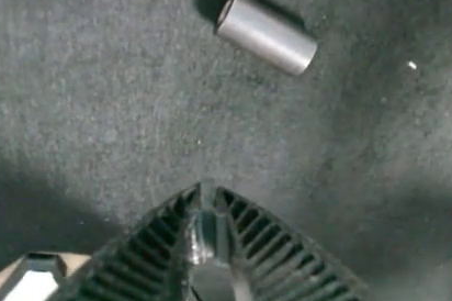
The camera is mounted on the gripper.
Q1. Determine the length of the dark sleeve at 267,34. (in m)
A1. 0.036

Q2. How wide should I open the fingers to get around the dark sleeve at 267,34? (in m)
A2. 0.019

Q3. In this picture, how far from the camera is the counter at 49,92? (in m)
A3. 0.190

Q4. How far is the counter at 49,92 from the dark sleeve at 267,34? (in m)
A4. 0.086

